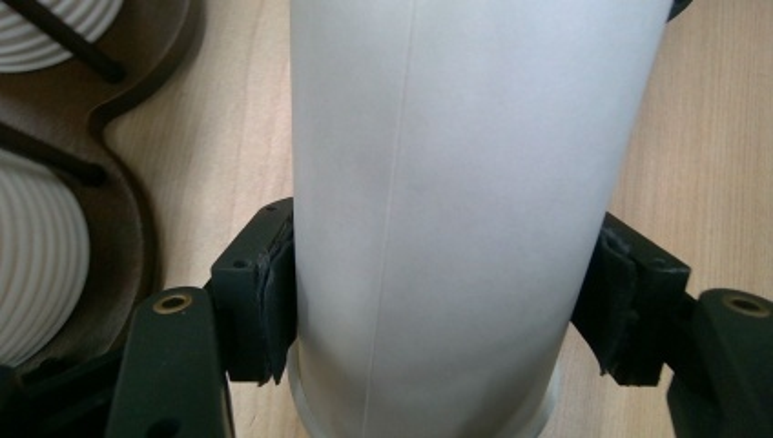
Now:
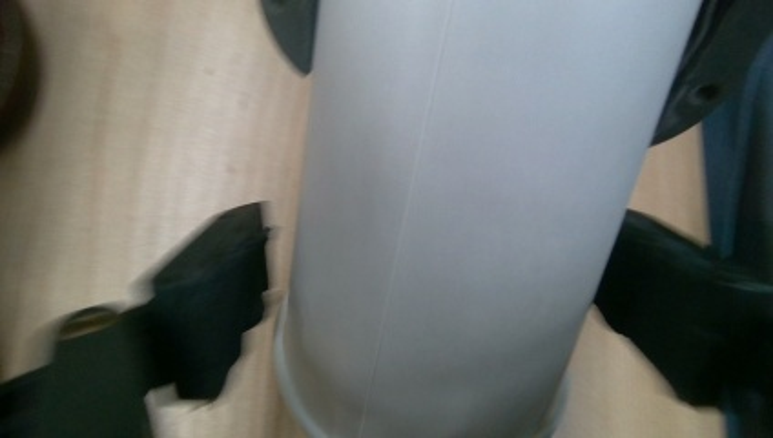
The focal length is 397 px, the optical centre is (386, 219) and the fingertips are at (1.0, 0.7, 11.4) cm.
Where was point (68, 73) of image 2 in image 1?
[225, 17]
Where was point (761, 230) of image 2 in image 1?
out of view
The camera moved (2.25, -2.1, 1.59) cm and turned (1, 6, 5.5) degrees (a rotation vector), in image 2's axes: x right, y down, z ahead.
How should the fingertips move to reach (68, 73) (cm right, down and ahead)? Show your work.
In image 1: (225, 17)
Lens distortion: small
With the camera's turn undone = (225, 17) rotated by (-1, -6, -5.5) degrees = (156, 34)
Disparity in x = 156 − 68 = 88 px
Pixels from centre = 156 − 386 = -230 px
Depth = (focal length × move right − pixels from centre × move ahead) / disparity = (397 × 2.25 − (-230) × 1.59) / 88 = (893.25 − (-365.7)) / 88 = 1258.95 / 88 = 14.3 cm
Right of the camera ≈ -11.6 cm
Down from the camera ≈ -5.3 cm
From the fingertips = (right, down, depth) − fingertips = (-11.6, -5.3, 14.3) − (1.0, 0.7, 11.4) = (-12.6, -6.0, 2.9) cm
Is that point where the fingertips would close? no
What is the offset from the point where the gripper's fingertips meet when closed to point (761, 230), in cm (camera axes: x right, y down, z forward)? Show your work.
In image 1: out of view, so can't triangulate
Estimated depth ≈ 16.8 cm
Right of the camera = (x − centre x) × depth / focal length = (761 − 386) × 16.8 / 397 = 15.9 cm
Down from the camera = (y − centre y) × depth / focal length = (230 − 219) × 16.8 / 397 = 0.5 cm
From the fingertips = (right, down, depth) − fingertips = (15.9, 0.5, 16.8) − (1.0, 0.7, 11.4) = (14.9, -0.2, 5.4) cm
Is that point where the fingertips would close? no
